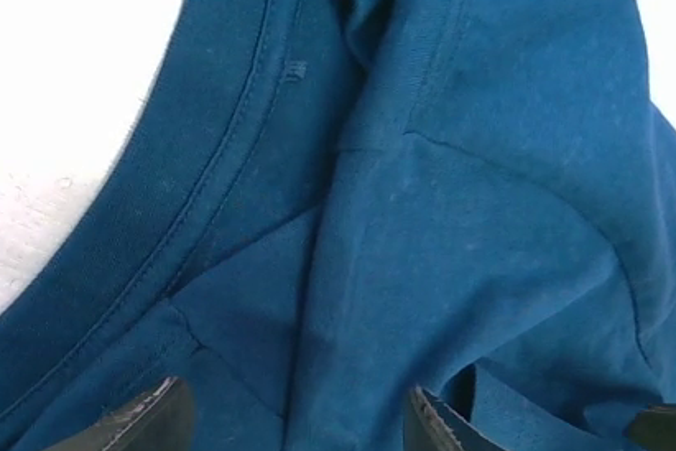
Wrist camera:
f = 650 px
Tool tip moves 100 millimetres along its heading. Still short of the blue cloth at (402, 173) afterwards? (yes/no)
no
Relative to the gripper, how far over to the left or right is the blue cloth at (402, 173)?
right 2.6 centimetres
